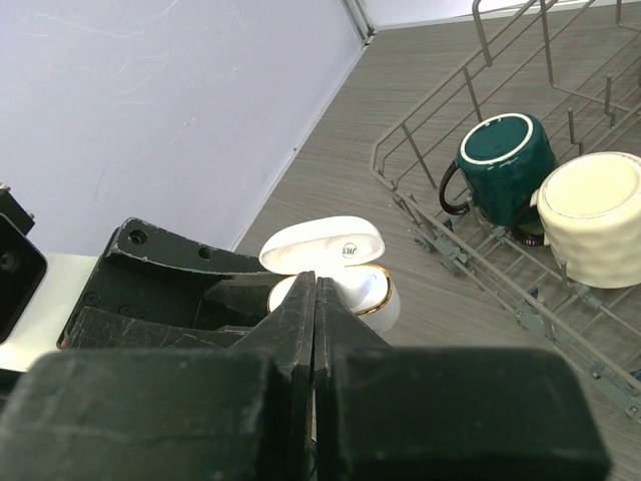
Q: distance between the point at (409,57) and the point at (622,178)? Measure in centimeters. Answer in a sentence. As the crow flies, the point at (409,57) to the point at (622,178) is 50.3 centimeters.
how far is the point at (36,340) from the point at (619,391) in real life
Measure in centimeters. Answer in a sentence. The real-world distance between the point at (619,391) and the point at (36,340) is approximately 35.1 centimeters.
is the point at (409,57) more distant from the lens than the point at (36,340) yep
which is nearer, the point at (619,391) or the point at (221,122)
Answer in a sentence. Comparing how far the point at (619,391) and the point at (221,122) are from the camera, the nearer is the point at (619,391).
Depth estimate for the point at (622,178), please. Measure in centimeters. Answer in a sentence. From where the picture was taken, the point at (622,178) is about 29.9 centimeters away.
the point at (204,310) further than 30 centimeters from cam nope
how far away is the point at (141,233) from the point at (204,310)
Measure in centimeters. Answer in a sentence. The point at (204,310) and the point at (141,233) are 4.8 centimeters apart.
